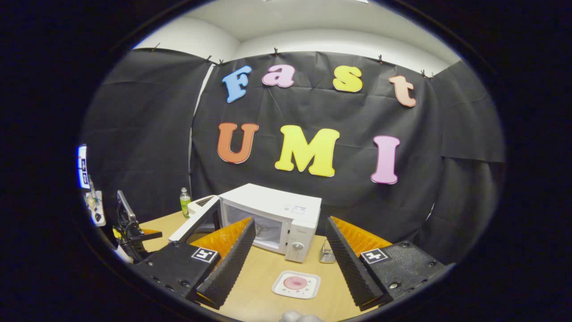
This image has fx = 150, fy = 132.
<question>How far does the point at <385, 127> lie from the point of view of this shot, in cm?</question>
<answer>70.4</answer>
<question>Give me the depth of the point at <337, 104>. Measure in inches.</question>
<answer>30.9</answer>
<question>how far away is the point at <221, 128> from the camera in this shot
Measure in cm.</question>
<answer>97.0</answer>
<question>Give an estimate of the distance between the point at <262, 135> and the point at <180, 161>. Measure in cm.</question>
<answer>78.4</answer>
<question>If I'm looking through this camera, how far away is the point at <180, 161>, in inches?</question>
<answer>38.3</answer>
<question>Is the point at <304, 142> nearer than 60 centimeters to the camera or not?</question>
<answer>No.</answer>
